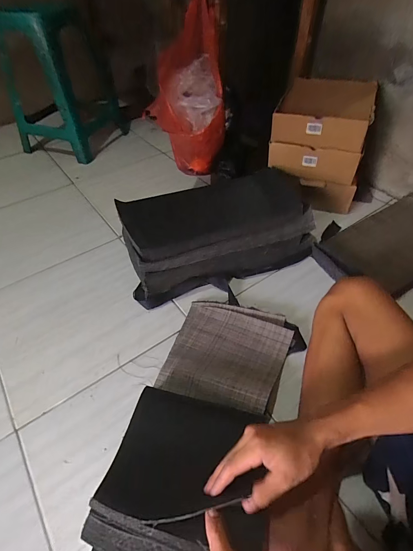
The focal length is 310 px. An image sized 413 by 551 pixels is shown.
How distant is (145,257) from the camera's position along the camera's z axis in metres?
0.747

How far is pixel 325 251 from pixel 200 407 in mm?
579

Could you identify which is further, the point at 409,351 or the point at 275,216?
the point at 275,216

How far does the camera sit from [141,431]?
0.508 m

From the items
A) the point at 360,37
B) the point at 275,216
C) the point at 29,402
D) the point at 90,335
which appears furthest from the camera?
the point at 360,37

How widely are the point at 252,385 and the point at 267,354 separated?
0.359ft

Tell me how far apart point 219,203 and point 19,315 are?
0.628m

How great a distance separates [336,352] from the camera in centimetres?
54.1

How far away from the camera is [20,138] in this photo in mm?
1461

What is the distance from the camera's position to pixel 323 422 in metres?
0.383

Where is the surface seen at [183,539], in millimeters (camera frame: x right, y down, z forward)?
(-28, 312, 367)

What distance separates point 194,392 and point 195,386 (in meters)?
0.012

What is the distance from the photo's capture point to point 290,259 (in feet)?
2.874

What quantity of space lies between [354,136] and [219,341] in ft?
2.290

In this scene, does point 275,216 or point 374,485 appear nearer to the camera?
point 374,485

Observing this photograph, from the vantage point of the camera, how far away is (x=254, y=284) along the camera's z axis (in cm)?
83.4

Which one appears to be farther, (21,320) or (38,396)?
(21,320)

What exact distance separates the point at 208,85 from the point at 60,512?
3.149 feet

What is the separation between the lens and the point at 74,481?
1.747 ft

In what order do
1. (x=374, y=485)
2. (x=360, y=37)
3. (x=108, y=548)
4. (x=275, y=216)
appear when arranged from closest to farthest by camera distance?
(x=108, y=548) < (x=374, y=485) < (x=275, y=216) < (x=360, y=37)

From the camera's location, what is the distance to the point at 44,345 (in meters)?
0.712

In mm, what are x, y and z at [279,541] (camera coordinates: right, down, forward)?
(95, 346, 405)

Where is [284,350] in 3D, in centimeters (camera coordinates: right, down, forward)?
(17.1, 16.5, 68.5)
